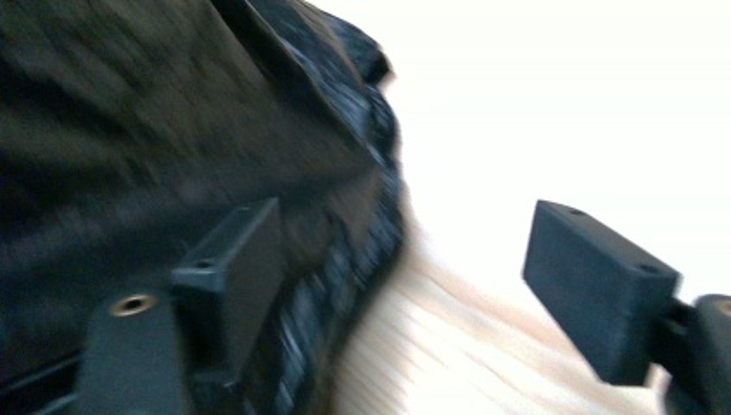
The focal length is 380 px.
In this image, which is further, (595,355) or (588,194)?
(588,194)

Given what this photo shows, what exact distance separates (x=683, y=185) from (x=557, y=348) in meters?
0.085

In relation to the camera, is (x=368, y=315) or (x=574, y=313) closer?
(x=574, y=313)

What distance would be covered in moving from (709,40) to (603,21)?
4.5cm

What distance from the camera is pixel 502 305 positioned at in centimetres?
16.6

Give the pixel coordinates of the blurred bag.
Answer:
(156, 147)

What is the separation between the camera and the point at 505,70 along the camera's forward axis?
20.9cm

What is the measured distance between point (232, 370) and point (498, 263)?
0.445 ft

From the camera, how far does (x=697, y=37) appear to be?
172 millimetres

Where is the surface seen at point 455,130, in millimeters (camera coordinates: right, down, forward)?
(50, -43, 209)

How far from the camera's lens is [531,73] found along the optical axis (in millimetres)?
202

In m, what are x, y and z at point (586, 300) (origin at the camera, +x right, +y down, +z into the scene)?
(0.046, 0.019, 0.078)

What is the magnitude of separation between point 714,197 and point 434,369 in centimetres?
13.3

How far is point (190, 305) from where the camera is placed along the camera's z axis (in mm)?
66

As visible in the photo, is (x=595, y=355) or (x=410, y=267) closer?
(x=595, y=355)

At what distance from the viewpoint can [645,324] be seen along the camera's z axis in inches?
2.66

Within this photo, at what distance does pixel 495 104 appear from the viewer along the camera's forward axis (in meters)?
0.204

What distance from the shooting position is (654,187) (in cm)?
15.8
